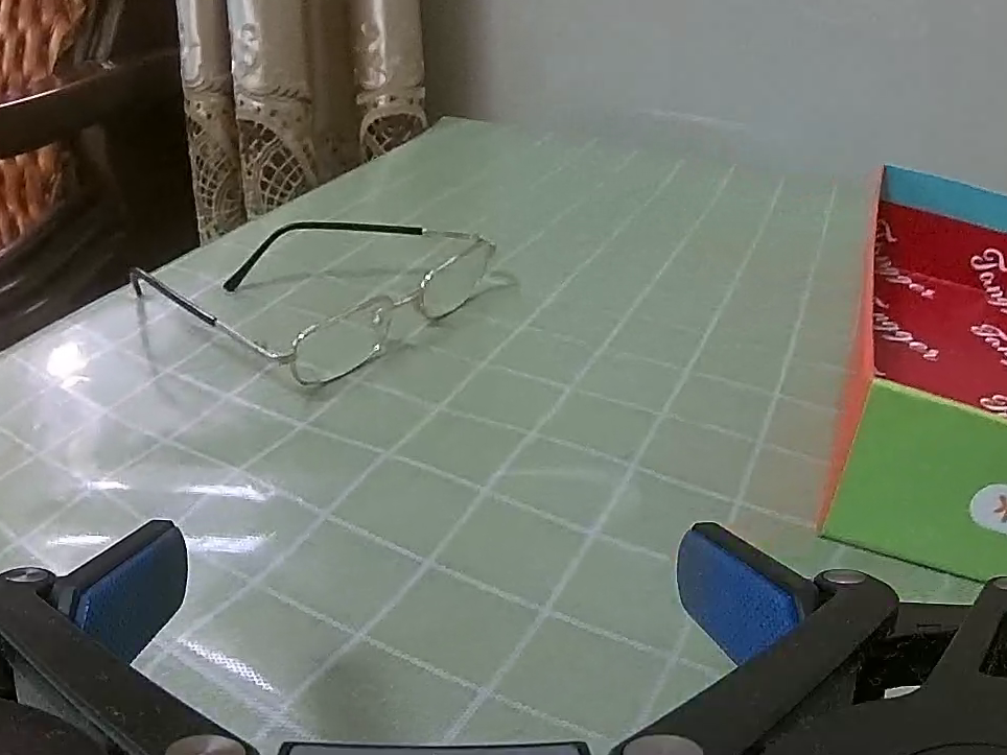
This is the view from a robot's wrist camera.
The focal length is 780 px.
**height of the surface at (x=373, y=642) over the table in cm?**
Around 0.0 cm.

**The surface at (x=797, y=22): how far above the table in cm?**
Around 10.6 cm.

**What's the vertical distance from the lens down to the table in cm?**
Around 16.1 cm.

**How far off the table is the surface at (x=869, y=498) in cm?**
Around 2.0 cm.

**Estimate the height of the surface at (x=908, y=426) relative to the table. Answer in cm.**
Around 4.7 cm.

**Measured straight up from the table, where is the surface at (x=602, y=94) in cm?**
Around 2.5 cm.

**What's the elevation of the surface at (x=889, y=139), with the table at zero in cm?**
Around 3.2 cm.

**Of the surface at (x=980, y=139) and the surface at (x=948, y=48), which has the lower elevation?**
The surface at (x=980, y=139).

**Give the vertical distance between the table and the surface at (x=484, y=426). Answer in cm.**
Around 0.0 cm.

